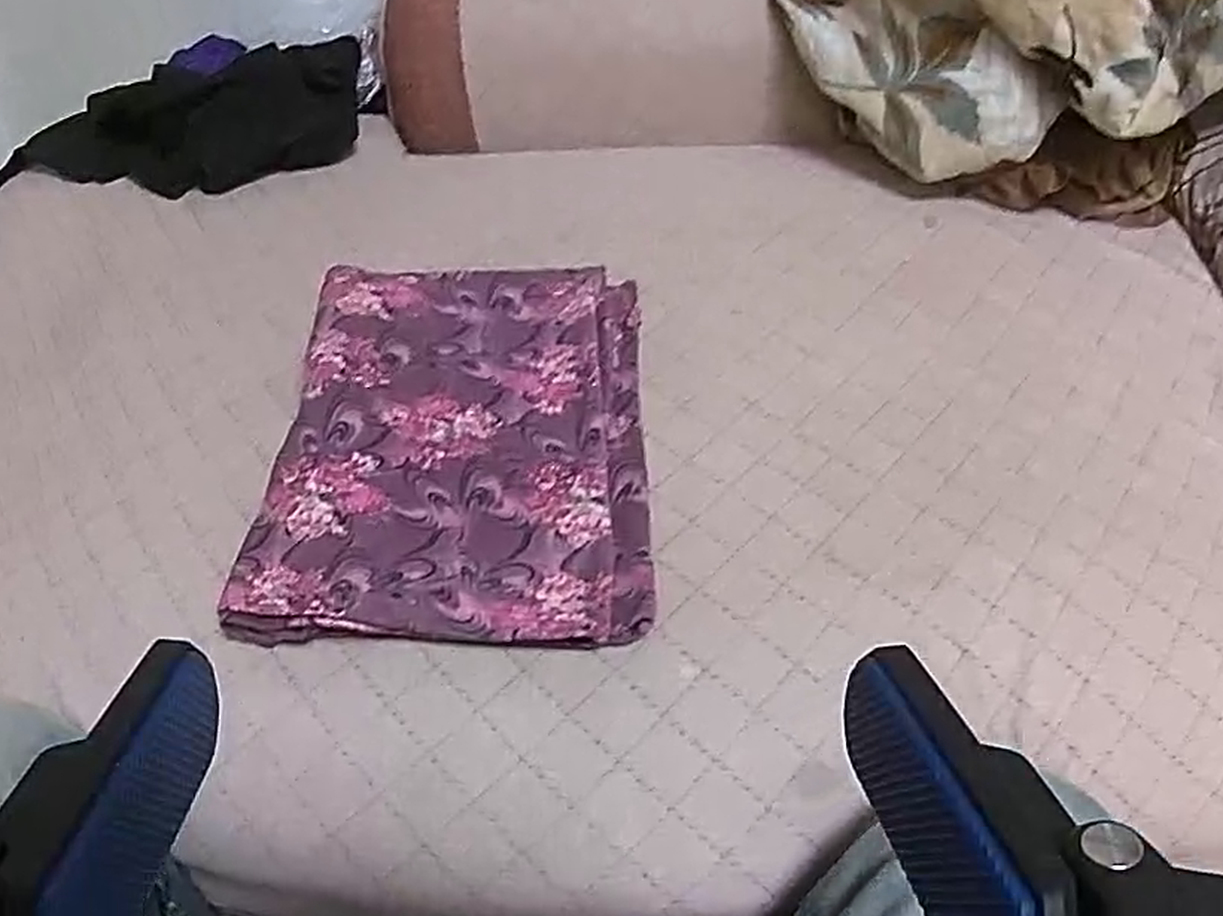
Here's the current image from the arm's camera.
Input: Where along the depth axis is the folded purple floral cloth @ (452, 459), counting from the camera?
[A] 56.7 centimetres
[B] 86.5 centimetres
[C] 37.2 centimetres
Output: A
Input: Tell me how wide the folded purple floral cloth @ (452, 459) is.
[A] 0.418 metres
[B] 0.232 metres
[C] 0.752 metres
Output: B
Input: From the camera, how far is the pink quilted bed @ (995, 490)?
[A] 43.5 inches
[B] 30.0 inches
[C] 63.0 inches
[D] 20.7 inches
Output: D
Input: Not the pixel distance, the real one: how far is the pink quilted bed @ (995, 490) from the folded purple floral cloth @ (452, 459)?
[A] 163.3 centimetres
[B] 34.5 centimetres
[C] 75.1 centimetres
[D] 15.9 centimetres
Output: B
